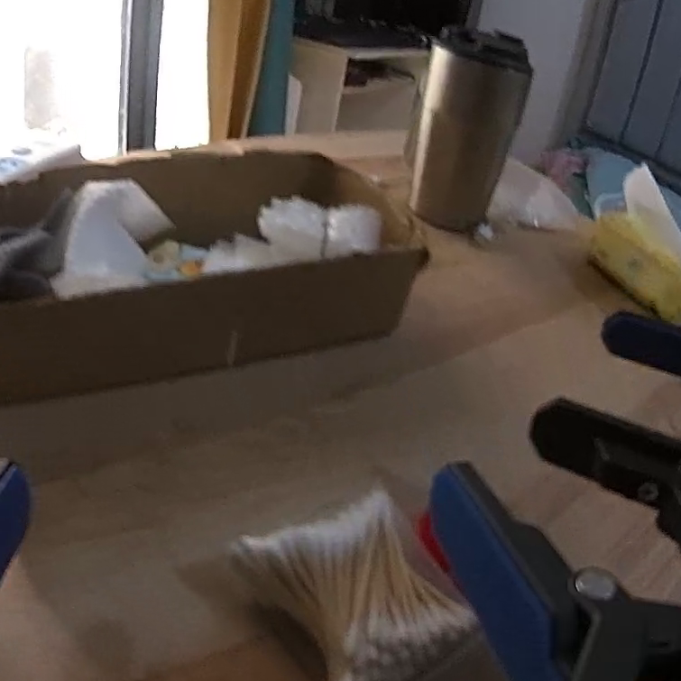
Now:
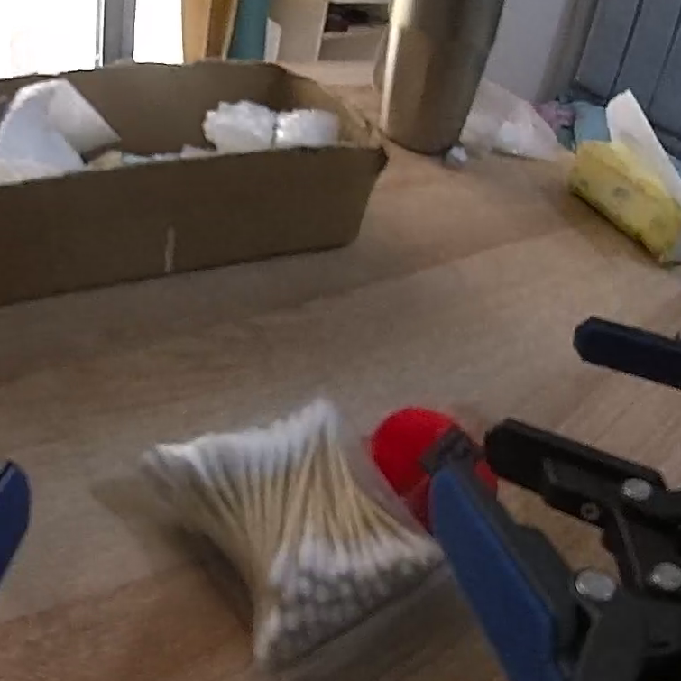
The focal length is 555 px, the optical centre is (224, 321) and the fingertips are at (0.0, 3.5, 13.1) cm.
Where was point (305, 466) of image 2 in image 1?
[369, 552]
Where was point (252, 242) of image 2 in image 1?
[305, 335]
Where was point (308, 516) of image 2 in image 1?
[372, 594]
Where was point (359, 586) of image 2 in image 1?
[415, 651]
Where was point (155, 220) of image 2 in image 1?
[220, 321]
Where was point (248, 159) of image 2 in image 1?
[307, 267]
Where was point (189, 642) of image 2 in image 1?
out of view
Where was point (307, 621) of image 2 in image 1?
out of view
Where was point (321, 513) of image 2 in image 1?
[383, 591]
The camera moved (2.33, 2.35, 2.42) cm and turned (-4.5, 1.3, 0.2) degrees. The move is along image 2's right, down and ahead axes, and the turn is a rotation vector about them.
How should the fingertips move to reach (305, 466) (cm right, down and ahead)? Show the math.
In image 1: (369, 552)
Lens distortion: too large to triangulate
Estimated depth ≈ 16.5 cm
Right of the camera ≈ 2.5 cm
Down from the camera ≈ 4.5 cm
From the fingertips = (right, down, depth) - fingertips = (2.5, 4.5, 16.5) - (0.0, 3.5, 13.1) = (2.5, 1.0, 3.4) cm
Between the fingers? no
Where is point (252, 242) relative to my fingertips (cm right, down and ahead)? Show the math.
In image 1: (305, 335)
Lens distortion: small
With the camera's turn undone = (305, 335) rotated by (4.5, -1.3, -0.2) degrees = (292, 291)
Parallax in y = 291 - 242 = 49 px
Pixels from centre = 291 - 321 = -30 px
Depth = (focal length · move down - pixels from centre · move ahead) / parallax = (555 · 2.35 - (-30) · 2.42) / 49 = (1304.25 - (-72.6)) / 49 = 1376.85 / 49 = 28.1 cm
Right of the camera = (x - centre x) · depth / focal length = (252 - 224) · 28.1 / 555 = 1.4 cm
Down from the camera = (y - centre y) · depth / focal length = (242 - 321) · 28.1 / 555 = -4.0 cm
From the fingertips = (right, down, depth) - fingertips = (1.4, -4.0, 28.1) - (0.0, 3.5, 13.1) = (1.4, -7.5, 15.0) cm
Between the fingers? no
